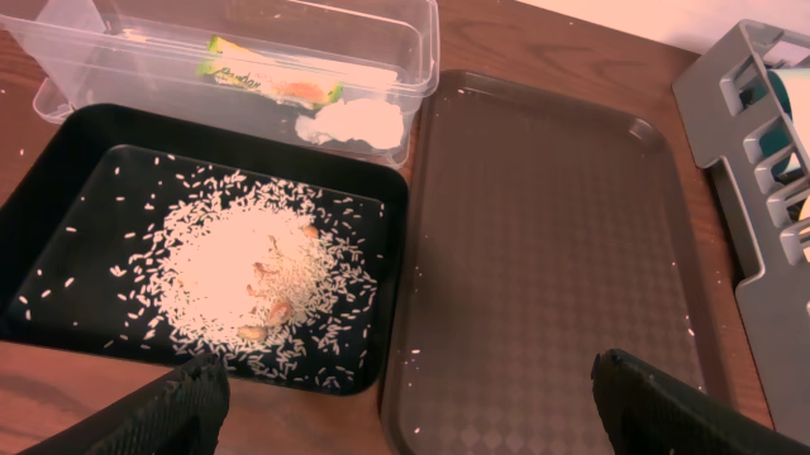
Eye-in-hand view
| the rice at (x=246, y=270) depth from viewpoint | 12.7 inches |
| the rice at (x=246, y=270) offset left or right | 5.0 inches left |
